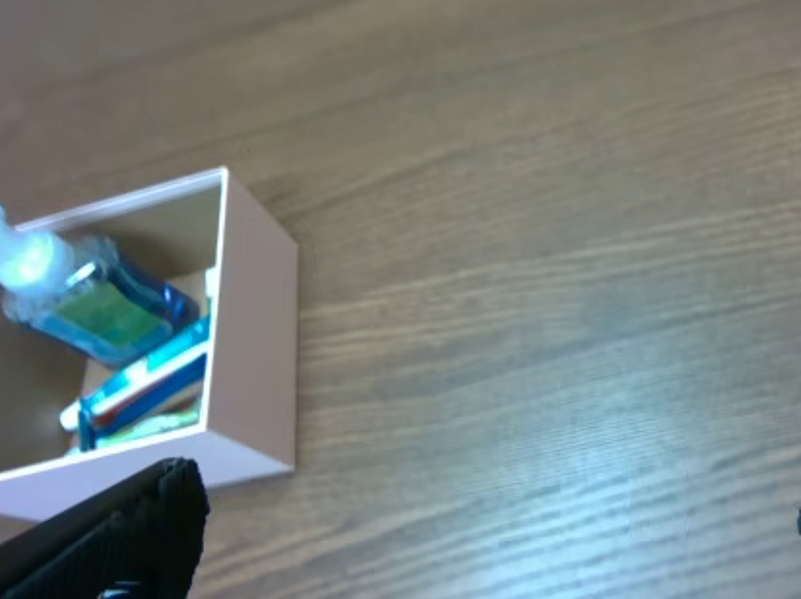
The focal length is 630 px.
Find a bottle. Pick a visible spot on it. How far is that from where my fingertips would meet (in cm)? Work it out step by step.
Where the fingertips would meet: pixel (491, 497), depth ≈ 9.5 cm
Bottle: pixel (82, 297), depth ≈ 41.7 cm
Forward = object depth − fingertip depth = 41.7 − 9.5 = 32.2 cm
Right of the fingertips ≈ -27.4 cm
Down from the fingertips ≈ -1.4 cm
Distance = √(forward² + right² + down²) = √(32.2² + (-27.4)² + (-1.4)²) = 42.3 cm
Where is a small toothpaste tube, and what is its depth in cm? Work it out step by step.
Pixel: (156, 384)
Edge pixels: (131, 365), (160, 409)
Apparent size = √((160 − 131)² + (409 − 365)²) = 53 px
True size ≈ 3.8 cm
Depth = focal length × true size ÷ apparent size = 630 × 3.8 ÷ 53 = 45.2 cm
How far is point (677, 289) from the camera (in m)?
0.427
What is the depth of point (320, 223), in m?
0.527
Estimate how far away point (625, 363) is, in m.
0.410
